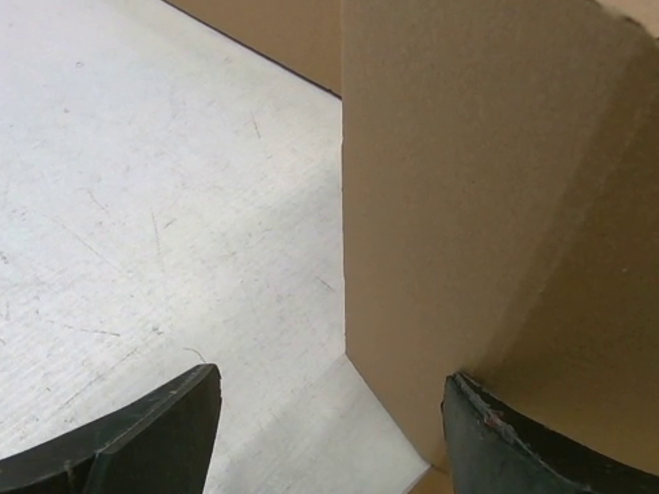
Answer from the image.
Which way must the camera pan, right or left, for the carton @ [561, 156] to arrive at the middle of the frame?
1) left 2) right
2
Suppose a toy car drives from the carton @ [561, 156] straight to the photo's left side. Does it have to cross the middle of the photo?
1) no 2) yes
2
